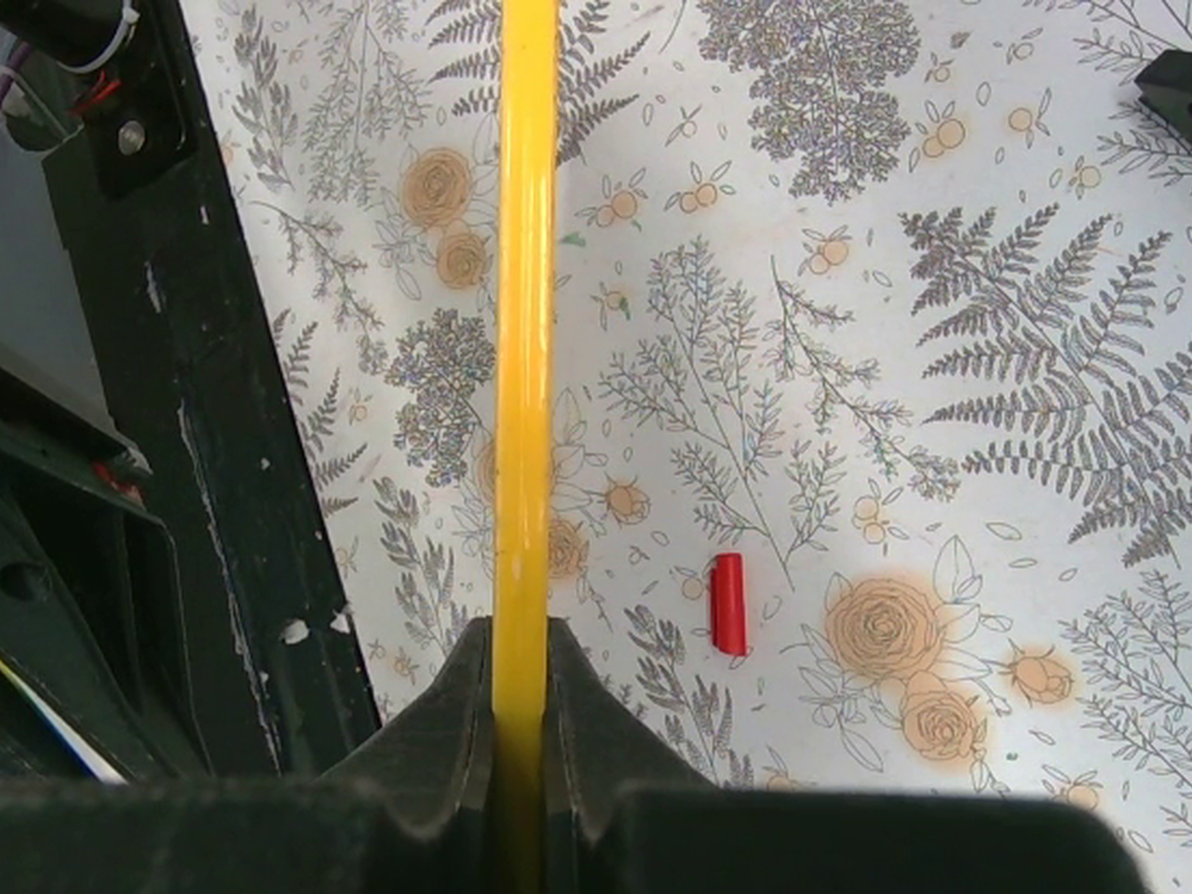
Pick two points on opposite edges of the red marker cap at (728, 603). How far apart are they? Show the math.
Physical size ≈ 4.1 cm
Endpoints: (728, 553), (728, 653)
Size in the image = 653 - 553 = 100 px
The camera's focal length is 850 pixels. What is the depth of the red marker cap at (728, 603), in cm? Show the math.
Distance = focal length · physical size / size in the image = 850 · 4.1 / 100 = 34.8 cm
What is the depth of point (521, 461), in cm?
10.3
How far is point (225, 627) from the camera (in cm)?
45.7
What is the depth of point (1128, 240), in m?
0.305
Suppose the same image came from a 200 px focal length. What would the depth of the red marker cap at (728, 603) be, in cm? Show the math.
Distance = focal length · physical size / size in the image = 200 · 4.1 / 100 = 8.2 cm
